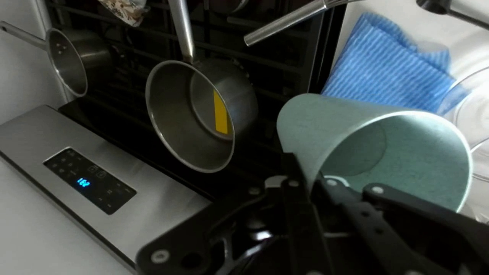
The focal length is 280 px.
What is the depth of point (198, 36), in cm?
52.4
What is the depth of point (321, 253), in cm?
7.6
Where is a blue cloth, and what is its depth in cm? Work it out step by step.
Pixel: (386, 73)
Edges: (343, 50), (442, 100)
Size in the image = sqrt((442 - 343)**2 + (100 - 50)**2) = 111 px
True size ~ 14.2 cm
Distance = focal length * true size / size in the image = 280 * 14.2 / 111 = 35.8 cm
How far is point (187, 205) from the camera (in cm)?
57.1
